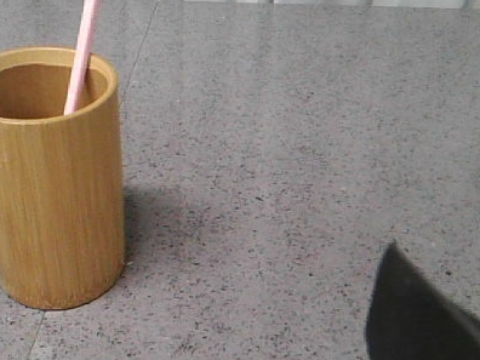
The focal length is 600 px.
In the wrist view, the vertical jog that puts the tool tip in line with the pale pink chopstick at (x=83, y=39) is 0.7 inches up.
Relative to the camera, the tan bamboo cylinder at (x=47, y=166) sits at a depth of 11.3 inches.
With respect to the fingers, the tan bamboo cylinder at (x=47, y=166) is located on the left.
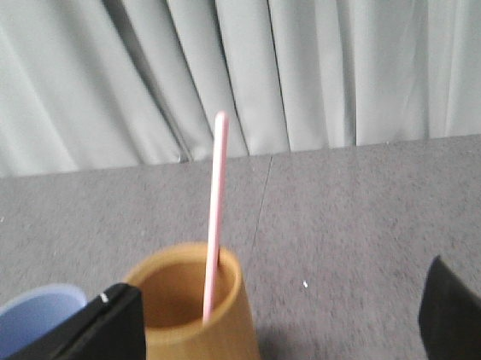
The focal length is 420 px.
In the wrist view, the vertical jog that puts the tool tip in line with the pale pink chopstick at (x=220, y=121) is 0.8 inches up.
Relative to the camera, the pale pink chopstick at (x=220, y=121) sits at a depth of 10.6 inches.
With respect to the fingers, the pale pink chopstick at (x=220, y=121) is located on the left.
